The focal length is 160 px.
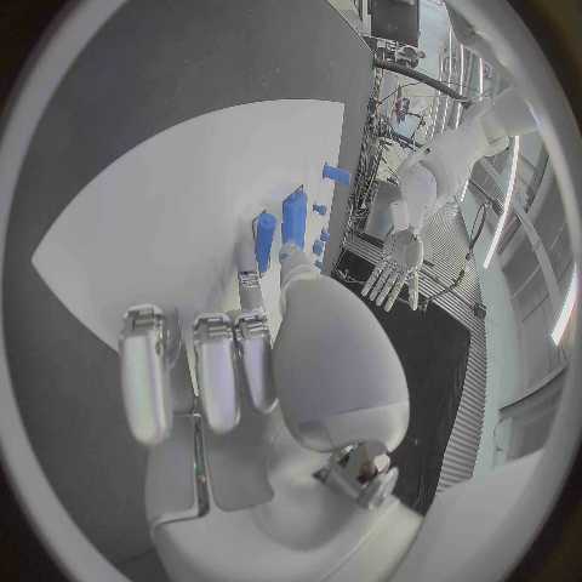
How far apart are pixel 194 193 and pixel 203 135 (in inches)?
1.10

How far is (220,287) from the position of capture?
129 millimetres

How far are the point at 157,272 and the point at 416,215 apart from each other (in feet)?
1.283

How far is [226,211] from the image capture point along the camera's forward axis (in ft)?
0.347

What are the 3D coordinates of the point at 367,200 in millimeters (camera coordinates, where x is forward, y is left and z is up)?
(765, -442, 390)

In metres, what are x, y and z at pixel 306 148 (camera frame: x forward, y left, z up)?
(0.161, -0.024, 0.132)

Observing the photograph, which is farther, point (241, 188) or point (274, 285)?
point (274, 285)

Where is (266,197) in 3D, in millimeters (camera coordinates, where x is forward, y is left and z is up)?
(137, 18, 68)

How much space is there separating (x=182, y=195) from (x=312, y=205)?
7.66 inches

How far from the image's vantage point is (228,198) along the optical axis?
10.3 centimetres

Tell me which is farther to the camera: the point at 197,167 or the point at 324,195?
the point at 324,195

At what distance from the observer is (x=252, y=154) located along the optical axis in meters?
0.105

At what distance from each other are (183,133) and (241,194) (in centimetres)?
5.7

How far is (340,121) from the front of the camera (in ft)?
0.724

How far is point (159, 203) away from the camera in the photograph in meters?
0.064

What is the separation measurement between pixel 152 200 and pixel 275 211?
0.117m

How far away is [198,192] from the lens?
82 millimetres

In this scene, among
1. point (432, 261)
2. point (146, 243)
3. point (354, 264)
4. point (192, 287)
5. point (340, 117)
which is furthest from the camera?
point (354, 264)

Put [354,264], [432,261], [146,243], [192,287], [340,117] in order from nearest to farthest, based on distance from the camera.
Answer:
[146,243] → [192,287] → [340,117] → [432,261] → [354,264]

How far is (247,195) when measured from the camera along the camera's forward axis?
118 millimetres

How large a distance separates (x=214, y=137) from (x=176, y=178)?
3.0 centimetres

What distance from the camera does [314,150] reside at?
0.590ft

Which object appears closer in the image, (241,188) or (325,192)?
(241,188)
